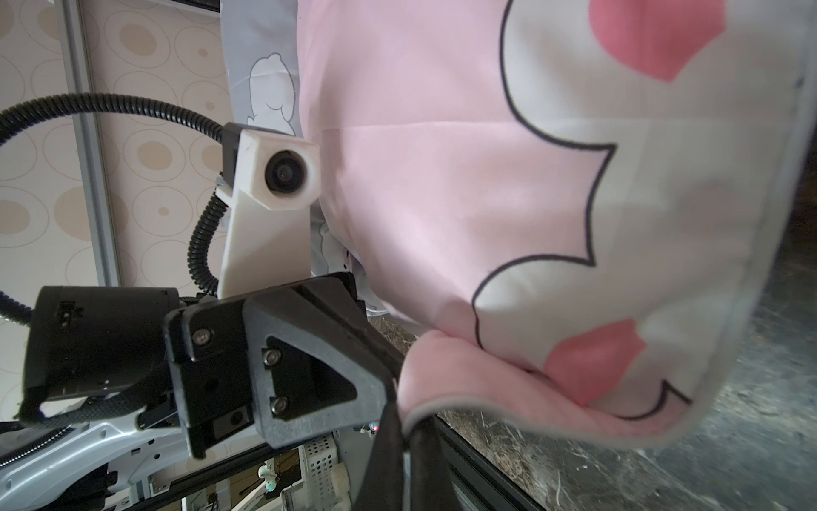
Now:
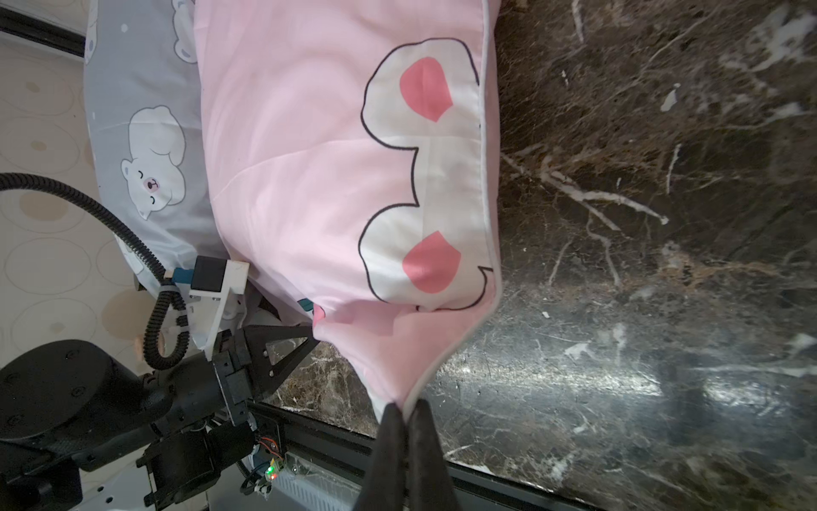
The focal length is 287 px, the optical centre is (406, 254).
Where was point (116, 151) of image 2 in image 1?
[243, 108]
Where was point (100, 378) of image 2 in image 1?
moved
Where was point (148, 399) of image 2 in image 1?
moved
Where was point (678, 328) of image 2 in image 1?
out of view
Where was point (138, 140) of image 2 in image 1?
[258, 95]
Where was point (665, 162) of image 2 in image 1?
out of view
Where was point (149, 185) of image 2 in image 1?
hidden
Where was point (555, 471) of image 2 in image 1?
out of view
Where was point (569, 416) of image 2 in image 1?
out of view
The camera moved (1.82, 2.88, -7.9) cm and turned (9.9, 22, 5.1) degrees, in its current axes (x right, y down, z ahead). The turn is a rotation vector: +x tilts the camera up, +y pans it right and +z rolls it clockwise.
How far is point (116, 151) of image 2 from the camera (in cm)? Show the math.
Match in image 1: (243, 108)
Lens distortion: small, but non-square pixels can throw off triangulation
Depth ≈ 36.4 cm
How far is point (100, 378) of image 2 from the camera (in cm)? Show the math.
Match in image 1: it moved, so can't triangulate
Depth ≈ 19.8 cm
